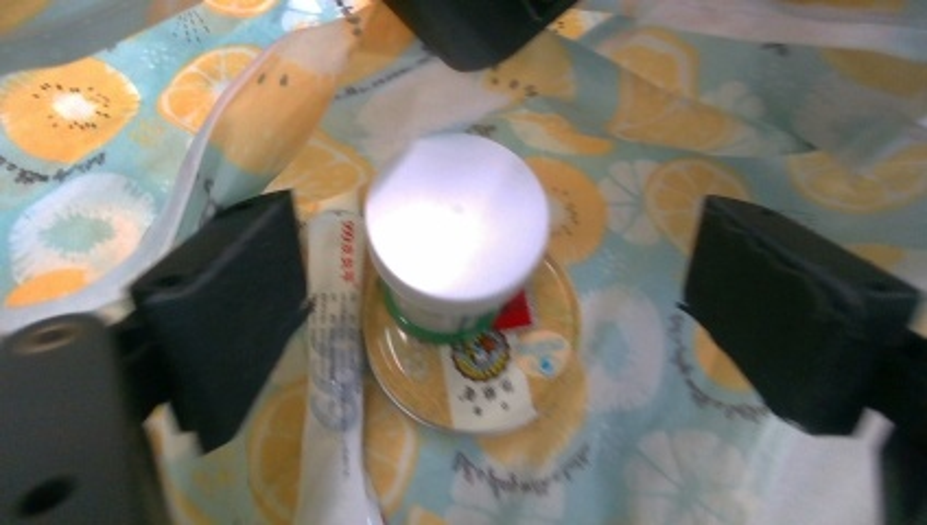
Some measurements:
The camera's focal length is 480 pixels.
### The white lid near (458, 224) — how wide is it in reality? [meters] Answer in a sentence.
For the white lid near (458, 224), the width is 0.044 m.

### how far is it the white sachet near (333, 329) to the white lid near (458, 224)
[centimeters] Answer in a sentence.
The 3D distance between the white sachet near (333, 329) and the white lid near (458, 224) comes to 6.5 cm.

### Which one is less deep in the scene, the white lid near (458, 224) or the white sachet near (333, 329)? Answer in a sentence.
Comparing the white lid near (458, 224) and the white sachet near (333, 329), the smaller distance from the camera belongs to the white lid.

